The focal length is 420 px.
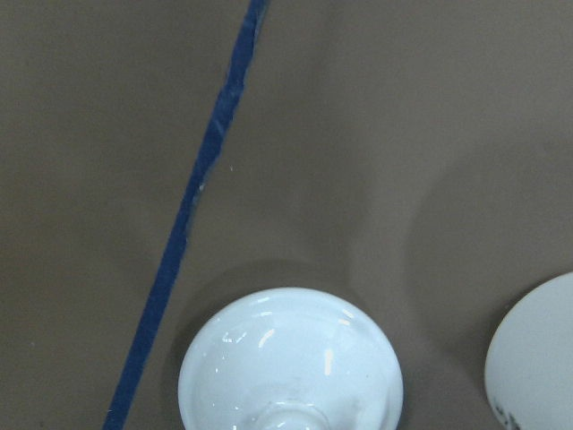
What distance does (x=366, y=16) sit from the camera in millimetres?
176

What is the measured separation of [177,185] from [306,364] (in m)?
0.100

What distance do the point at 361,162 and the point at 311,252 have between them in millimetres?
48

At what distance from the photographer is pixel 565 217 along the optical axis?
19.3 centimetres

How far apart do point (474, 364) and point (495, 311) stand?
3.0 cm

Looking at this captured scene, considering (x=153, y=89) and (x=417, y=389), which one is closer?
(x=153, y=89)

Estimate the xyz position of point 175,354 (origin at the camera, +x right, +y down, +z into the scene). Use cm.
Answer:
(-5.6, 6.9, 20.8)

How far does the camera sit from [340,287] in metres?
0.201

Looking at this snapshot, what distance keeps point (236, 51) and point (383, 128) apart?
0.073m

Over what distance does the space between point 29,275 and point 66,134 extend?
0.234 ft

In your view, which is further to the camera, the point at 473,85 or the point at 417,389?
the point at 417,389

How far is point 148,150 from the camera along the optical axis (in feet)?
0.620

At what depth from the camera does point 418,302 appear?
0.663 ft

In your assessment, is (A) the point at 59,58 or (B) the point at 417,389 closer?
(A) the point at 59,58

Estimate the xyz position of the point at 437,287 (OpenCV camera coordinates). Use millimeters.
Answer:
(73, 34, 200)

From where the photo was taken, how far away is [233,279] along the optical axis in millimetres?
201

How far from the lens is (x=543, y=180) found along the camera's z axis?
0.190 meters

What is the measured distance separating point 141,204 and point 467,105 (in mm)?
154

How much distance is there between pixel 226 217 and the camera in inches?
7.66

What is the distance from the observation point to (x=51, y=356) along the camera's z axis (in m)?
0.208

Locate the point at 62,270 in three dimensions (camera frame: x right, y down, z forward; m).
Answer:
(-0.108, 0.026, 0.200)
